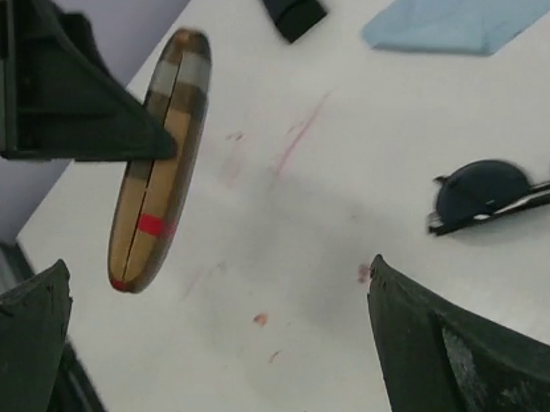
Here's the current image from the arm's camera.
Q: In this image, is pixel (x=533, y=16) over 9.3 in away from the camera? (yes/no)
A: Yes
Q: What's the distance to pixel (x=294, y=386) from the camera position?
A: It's roughly 36.4 cm from the lens.
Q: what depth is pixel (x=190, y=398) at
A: The depth is 41.3 cm.
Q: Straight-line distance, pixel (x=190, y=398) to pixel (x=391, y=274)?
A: Just about 32.8 cm.
